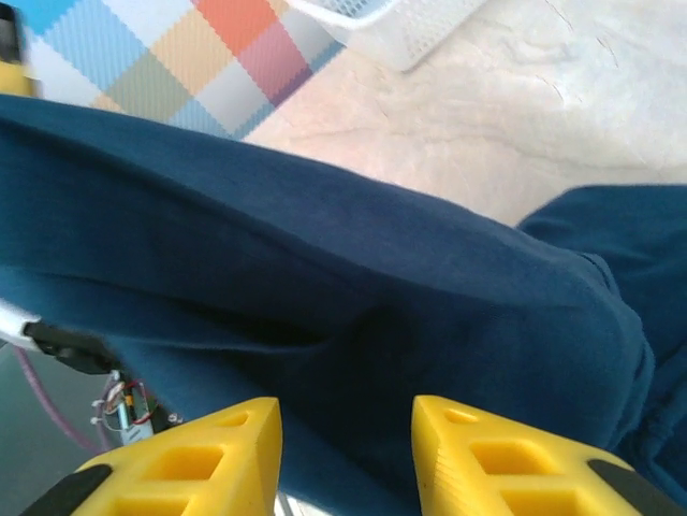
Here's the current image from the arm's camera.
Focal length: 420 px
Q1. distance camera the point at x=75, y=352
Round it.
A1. Looks like 15 inches.

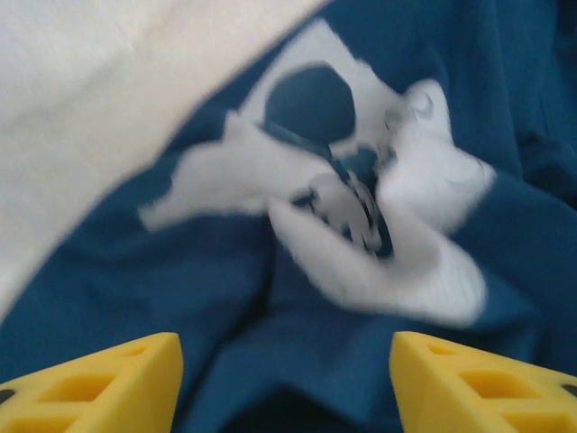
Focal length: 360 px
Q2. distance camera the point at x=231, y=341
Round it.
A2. Looks like 7 inches.

